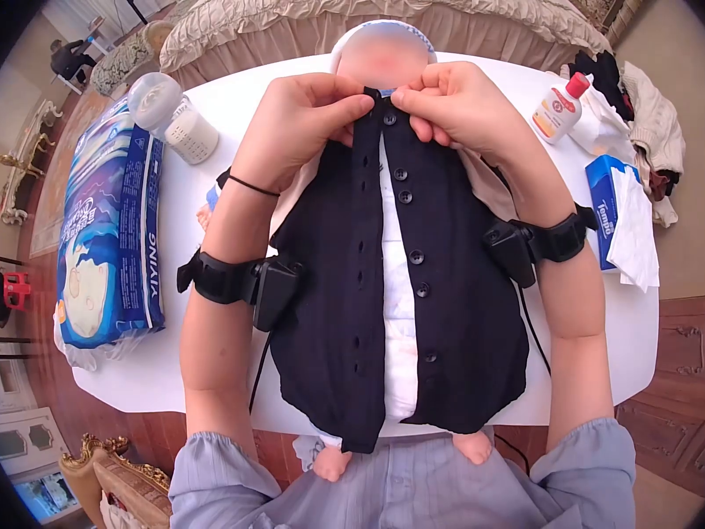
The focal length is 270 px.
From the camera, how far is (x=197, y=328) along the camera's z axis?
0.193 m

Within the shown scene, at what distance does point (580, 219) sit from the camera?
0.151 meters

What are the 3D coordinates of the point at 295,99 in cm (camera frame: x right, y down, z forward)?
(-4.1, -11.5, 16.0)

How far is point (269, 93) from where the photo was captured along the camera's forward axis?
0.159 meters

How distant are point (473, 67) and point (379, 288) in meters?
0.179

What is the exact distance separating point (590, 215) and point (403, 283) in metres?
0.162

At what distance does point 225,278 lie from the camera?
18.3 cm

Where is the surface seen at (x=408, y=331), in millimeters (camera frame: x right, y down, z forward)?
(39, 47, 181)

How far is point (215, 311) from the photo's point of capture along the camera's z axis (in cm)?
19.5

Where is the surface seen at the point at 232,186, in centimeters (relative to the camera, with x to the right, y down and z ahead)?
(-8.0, -5.1, 16.1)

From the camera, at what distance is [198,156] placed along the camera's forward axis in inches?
12.39

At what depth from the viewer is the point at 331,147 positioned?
225 millimetres

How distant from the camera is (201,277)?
181 millimetres

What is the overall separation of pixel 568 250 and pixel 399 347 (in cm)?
15.7

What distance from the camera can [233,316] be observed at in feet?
0.693
